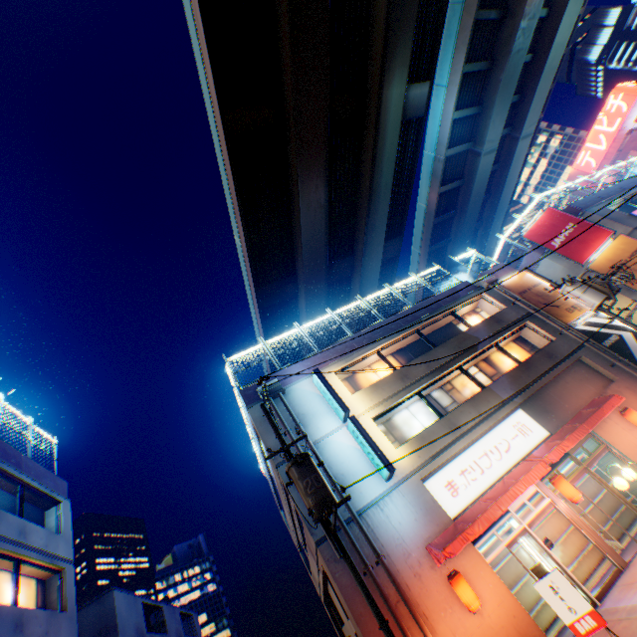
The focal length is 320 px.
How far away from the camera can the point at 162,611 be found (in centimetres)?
2258

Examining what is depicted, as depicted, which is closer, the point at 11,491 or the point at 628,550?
the point at 628,550

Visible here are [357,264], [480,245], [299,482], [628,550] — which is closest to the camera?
[299,482]

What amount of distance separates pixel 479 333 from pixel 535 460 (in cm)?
708

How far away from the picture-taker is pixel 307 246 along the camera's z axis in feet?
88.4

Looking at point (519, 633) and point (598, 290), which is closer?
point (519, 633)

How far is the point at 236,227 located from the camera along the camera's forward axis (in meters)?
25.7

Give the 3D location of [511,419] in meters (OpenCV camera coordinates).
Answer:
(8.45, 4.43, 13.98)

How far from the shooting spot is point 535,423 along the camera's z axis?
13.8 meters

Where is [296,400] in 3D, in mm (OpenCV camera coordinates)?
(-1023, 3750, 14547)

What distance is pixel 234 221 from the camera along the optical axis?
2556 cm

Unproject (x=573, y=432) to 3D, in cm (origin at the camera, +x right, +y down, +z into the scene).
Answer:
(984, 439, 1227)

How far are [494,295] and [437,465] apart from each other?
11.9 metres

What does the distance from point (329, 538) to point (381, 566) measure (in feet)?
10.2

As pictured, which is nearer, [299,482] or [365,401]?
[299,482]

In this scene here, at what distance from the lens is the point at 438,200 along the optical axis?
33.6m

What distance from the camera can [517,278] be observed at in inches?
808

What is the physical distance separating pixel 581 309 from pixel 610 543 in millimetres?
11932

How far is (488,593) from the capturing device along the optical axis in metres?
9.67

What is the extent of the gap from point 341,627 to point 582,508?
51.5 feet

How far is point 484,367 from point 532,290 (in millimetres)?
6758

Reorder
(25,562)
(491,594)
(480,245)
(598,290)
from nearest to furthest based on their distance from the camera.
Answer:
(491,594), (25,562), (598,290), (480,245)

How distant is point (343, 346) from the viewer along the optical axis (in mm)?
16859
